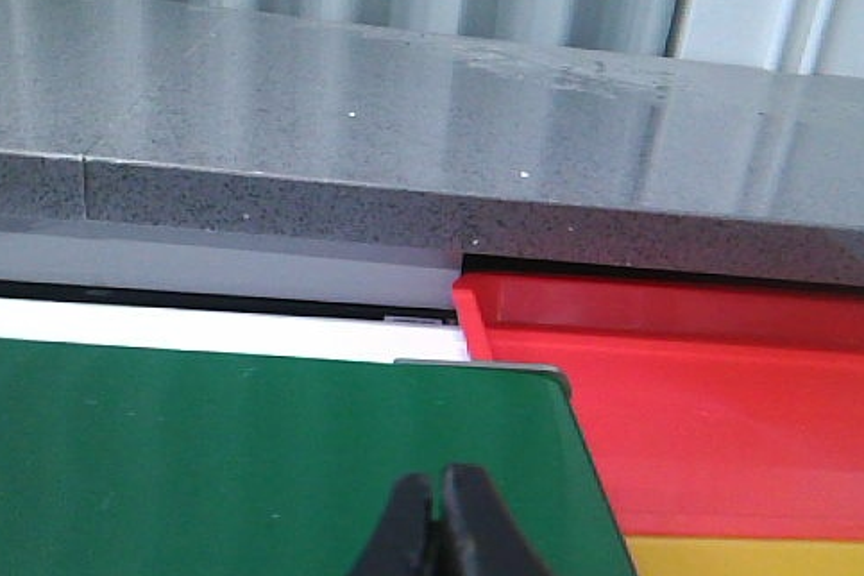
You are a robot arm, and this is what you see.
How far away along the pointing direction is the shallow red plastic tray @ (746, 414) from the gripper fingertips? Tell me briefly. About 35.8 cm, forward only.
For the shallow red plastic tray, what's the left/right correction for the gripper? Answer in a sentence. I'd say 17.5 cm to the right.
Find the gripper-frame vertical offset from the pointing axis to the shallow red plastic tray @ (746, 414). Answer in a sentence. It's 17.0 cm down in the gripper's frame.
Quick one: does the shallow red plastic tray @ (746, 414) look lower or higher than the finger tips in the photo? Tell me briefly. In the photo, the shallow red plastic tray @ (746, 414) appears higher than the finger tips.
